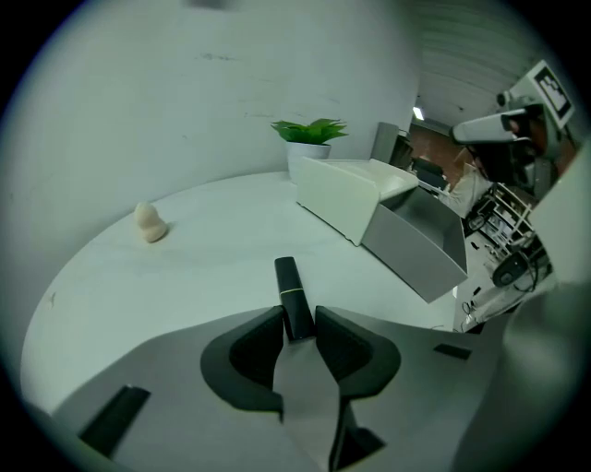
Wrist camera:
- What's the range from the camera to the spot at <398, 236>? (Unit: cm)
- It's roughly 13.6 cm from the lens.
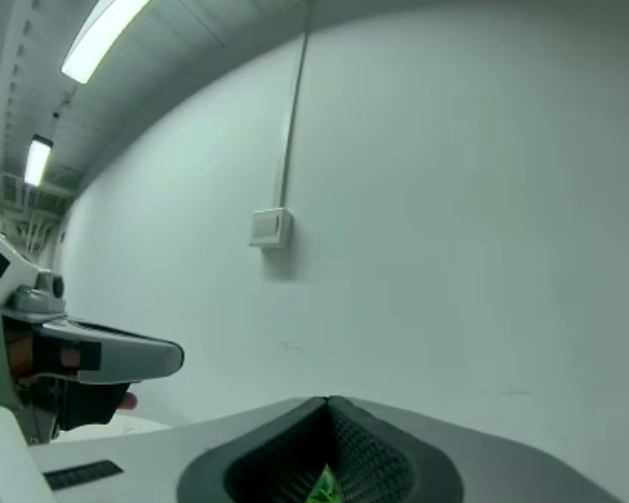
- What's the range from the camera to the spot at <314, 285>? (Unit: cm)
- It's roughly 50.4 cm from the lens.
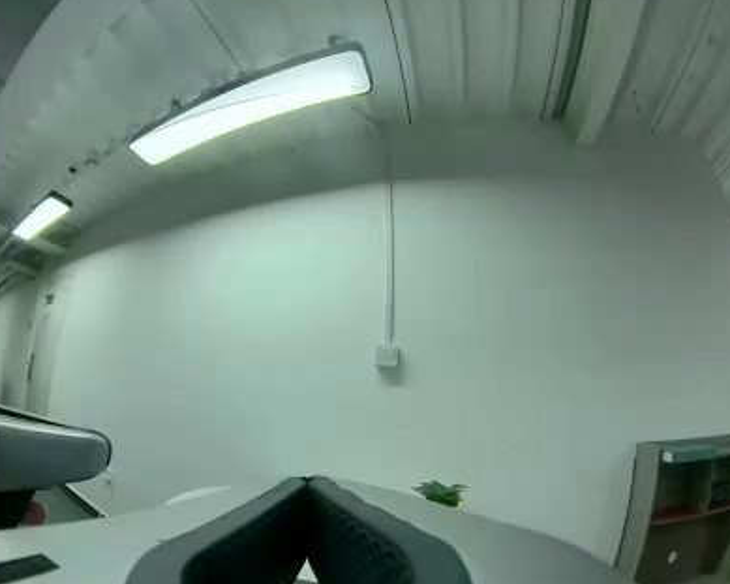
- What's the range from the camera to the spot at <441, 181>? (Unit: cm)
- It's roughly 141.4 cm from the lens.
